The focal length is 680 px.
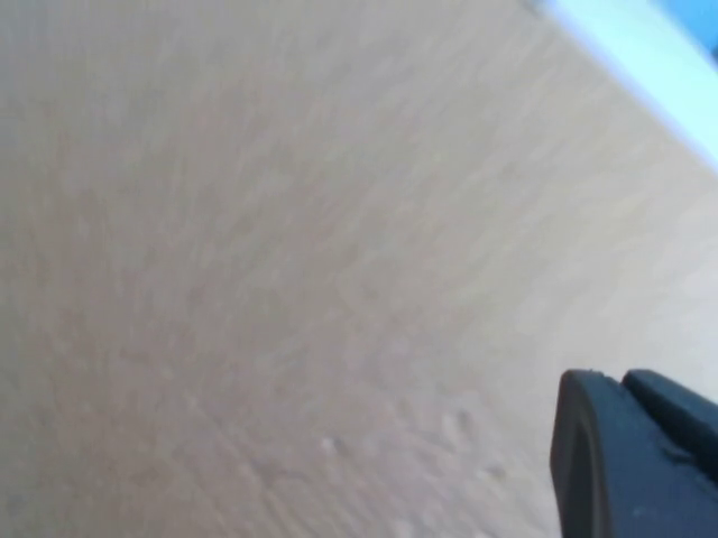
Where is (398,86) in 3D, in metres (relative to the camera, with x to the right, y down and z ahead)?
(0.013, -0.066, 0.240)

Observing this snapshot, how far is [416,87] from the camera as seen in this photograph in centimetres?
24.1

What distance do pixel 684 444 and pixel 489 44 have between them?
0.657 feet

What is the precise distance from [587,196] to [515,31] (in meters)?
0.07

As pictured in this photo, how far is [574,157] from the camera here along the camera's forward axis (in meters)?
0.25

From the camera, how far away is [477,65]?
0.25 meters

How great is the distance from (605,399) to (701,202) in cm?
17.8

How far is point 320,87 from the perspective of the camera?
0.23 metres

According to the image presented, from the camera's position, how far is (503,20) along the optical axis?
266 millimetres

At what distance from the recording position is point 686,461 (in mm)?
87

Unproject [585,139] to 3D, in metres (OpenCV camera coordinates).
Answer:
(0.082, -0.050, 0.252)

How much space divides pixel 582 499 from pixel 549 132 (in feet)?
0.57

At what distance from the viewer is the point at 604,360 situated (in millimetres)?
215

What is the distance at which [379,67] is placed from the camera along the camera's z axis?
0.793 feet

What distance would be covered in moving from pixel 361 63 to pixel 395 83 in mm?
14

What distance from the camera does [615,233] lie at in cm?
23.7

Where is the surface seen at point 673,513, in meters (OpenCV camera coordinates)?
(0.033, 0.026, 0.073)

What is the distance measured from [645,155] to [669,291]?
0.184 ft
